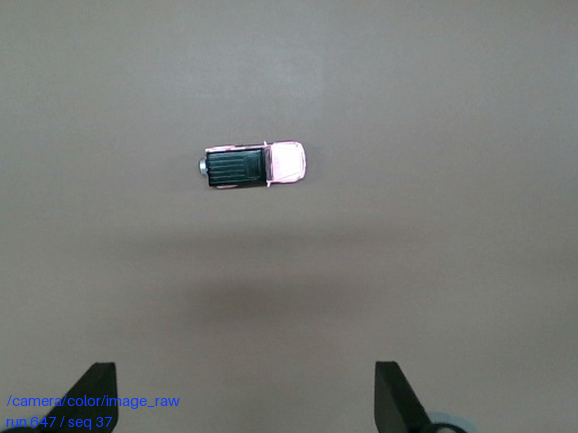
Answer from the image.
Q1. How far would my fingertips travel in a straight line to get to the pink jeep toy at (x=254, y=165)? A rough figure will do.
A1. ~39 centimeters

